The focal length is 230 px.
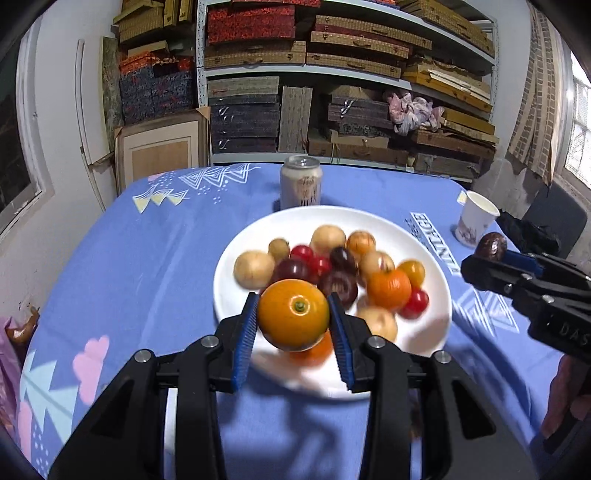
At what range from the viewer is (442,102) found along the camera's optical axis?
97.8cm

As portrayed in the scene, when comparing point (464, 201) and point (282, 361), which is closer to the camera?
point (282, 361)

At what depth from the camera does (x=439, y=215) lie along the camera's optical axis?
0.391m

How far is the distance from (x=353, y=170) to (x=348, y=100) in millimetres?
825

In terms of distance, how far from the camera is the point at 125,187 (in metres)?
1.096

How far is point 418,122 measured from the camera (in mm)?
971

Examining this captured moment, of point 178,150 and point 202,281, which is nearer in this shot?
point 202,281

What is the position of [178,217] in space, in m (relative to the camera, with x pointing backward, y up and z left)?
(-0.352, 0.044, 0.192)

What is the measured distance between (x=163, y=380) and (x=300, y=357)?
11.8 centimetres

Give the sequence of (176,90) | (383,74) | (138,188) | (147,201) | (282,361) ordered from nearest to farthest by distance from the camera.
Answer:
(282,361)
(147,201)
(138,188)
(383,74)
(176,90)

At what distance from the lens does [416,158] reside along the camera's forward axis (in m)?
1.142

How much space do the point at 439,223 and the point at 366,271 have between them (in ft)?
0.848

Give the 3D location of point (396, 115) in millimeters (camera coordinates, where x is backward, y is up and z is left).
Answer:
(-1013, 703, -576)

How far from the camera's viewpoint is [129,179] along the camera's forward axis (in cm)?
108.2

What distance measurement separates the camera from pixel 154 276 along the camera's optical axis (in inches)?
9.95

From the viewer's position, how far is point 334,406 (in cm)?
15.3

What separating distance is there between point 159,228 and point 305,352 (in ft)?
0.997

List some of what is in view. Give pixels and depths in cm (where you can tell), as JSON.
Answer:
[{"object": "mangosteen", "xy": [490, 246]}, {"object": "blue tablecloth", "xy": [147, 259], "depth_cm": 27.4}, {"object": "drink can", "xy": [300, 187], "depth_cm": 31.8}, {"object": "white plate", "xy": [424, 255], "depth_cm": 25.4}, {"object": "paper cup", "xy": [474, 218], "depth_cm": 28.7}]
